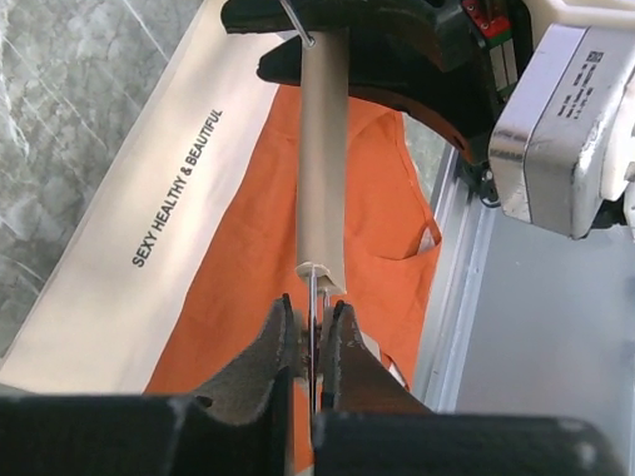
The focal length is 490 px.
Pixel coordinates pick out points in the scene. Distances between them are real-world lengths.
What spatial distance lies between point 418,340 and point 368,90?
281 mm

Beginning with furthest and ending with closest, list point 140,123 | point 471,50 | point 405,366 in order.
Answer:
point 405,366 → point 140,123 → point 471,50

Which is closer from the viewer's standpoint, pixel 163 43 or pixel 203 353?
pixel 203 353

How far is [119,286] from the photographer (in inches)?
11.64

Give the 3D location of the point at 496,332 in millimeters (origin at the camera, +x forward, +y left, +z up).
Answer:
(515, -193, -102)

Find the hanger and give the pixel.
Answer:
(321, 152)

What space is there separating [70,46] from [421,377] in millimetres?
366

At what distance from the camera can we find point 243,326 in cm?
33.7

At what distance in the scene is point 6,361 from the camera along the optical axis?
257 mm

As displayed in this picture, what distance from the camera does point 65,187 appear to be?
0.946 feet

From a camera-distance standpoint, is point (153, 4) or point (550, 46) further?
point (153, 4)

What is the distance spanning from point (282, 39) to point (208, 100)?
9.3 centimetres

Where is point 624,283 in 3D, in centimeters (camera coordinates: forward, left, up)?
(75.0, -48.8, -7.3)

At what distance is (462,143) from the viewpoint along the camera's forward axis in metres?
0.187

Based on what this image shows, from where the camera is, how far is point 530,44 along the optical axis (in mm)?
148

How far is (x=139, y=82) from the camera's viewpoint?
12.84 inches

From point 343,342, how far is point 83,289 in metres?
0.226

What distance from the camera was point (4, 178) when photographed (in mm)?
271
